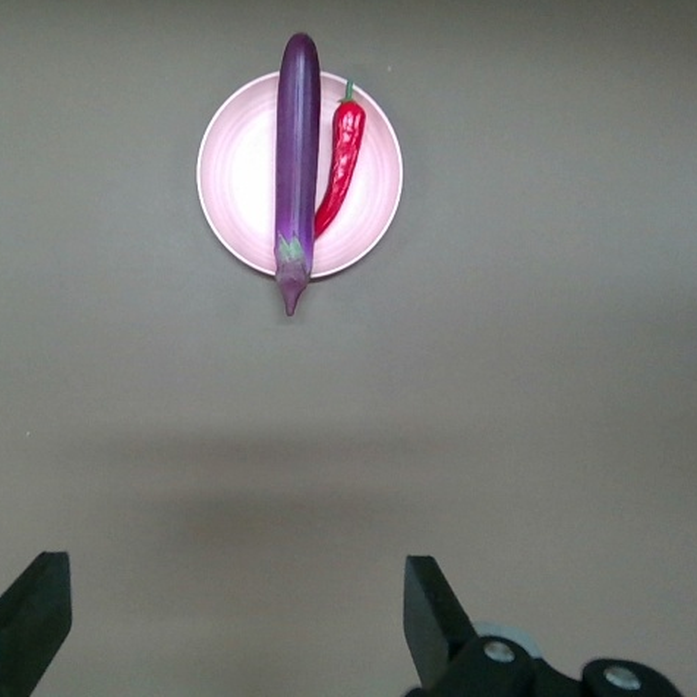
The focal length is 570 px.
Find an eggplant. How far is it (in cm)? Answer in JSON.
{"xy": [299, 157], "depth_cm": 50.3}
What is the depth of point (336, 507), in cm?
59.1
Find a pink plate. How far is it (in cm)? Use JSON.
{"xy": [235, 176], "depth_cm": 55.8}
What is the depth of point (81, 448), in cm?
58.8
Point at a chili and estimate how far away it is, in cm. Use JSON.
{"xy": [340, 170], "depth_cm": 54.5}
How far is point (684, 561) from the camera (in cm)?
59.4
